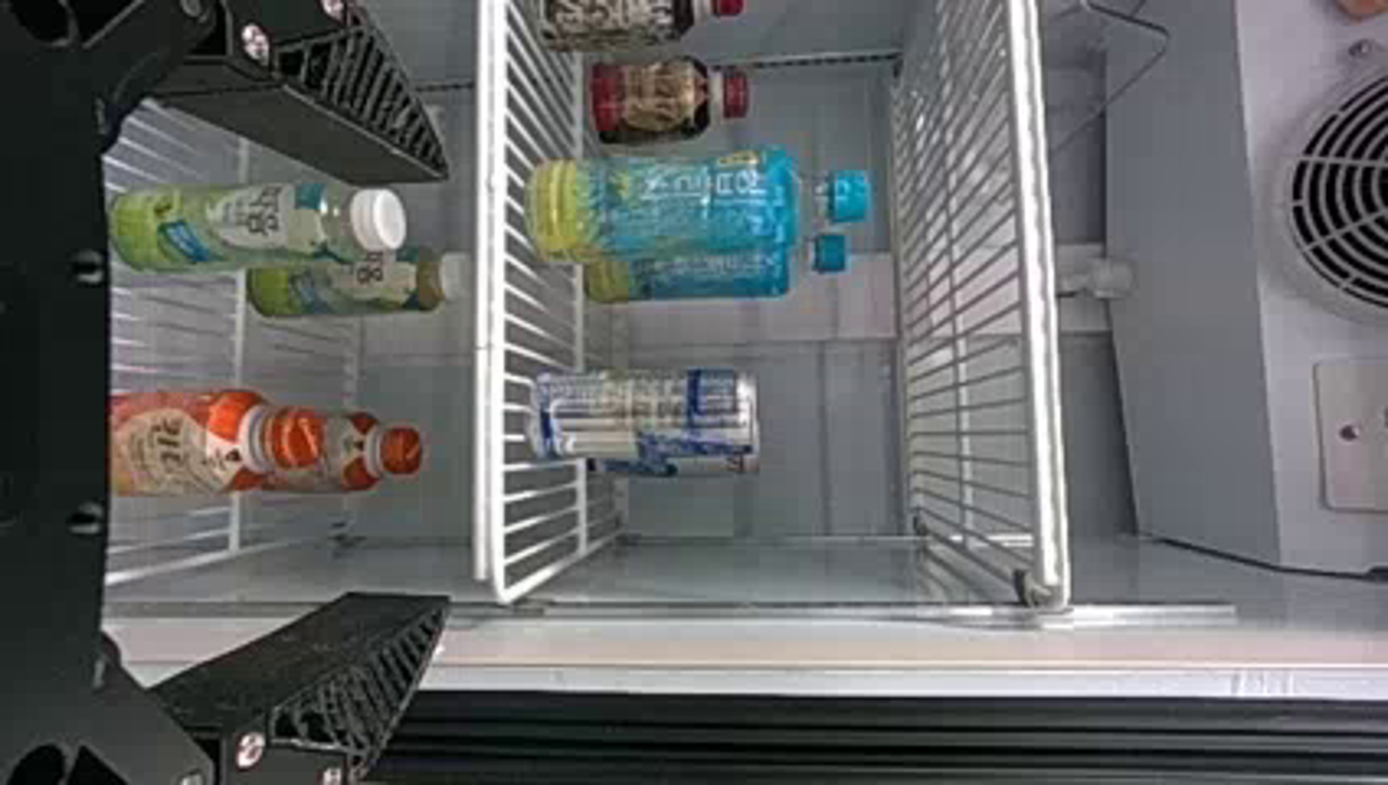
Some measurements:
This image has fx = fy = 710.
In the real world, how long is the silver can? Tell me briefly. The physical length of the silver can comes to roughly 13.7 centimetres.
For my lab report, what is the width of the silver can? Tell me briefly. The width of the silver can is 6.2 centimetres.
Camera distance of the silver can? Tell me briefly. The camera sees the silver can at a depth of 41.4 centimetres.
